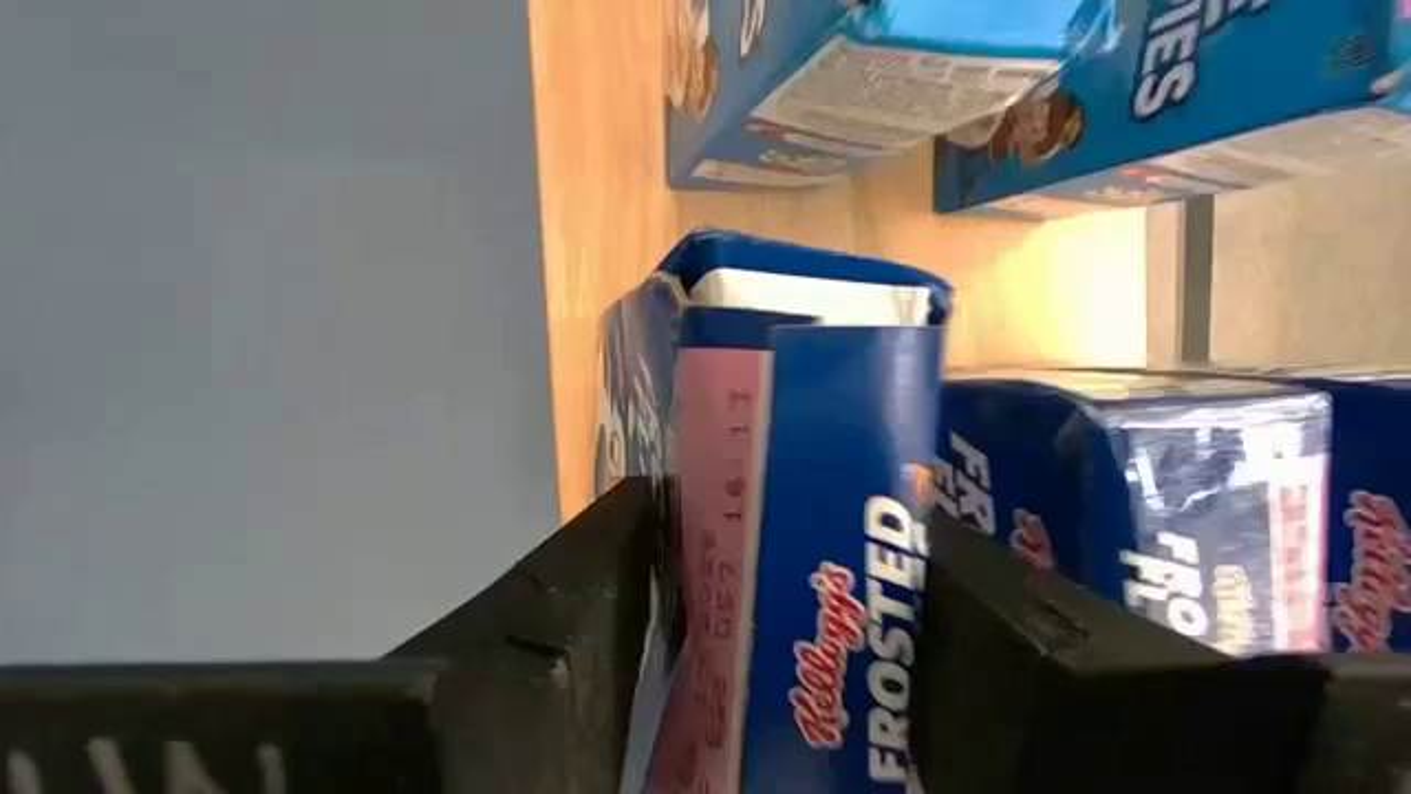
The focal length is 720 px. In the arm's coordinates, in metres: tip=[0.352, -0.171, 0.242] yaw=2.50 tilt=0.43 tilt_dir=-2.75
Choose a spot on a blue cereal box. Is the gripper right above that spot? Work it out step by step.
Blue cereal box: pixel (1231, 95)
Where the gripper would land: (770, 517)
Gap right in the picture: about 0.086 m
Gap up in the picture: about 0.073 m
Picture right, in the arm's axes = (cos(yaw), sin(yaw)) = (cos(2.50), sin(2.50)) = (-0.801, 0.598)
Picture up, in the arm's axes = (-sin(yaw), cos(yaw)) = (-0.598, -0.801)
Move = gap right * picture right + gap up * picture up = 0.086 * (-0.801, 0.598) + 0.073 * (-0.598, -0.801) = (-0.113, -0.007) m
Target = tip + move = (0.352, -0.171) + (-0.113, -0.007) = (0.239, -0.178) m
Length of the move = sqrt((-0.113)^2 + (-0.007)^2) = 0.113 m
Lined up (within 0.02 m)? 0.113 >= 0.02, so no
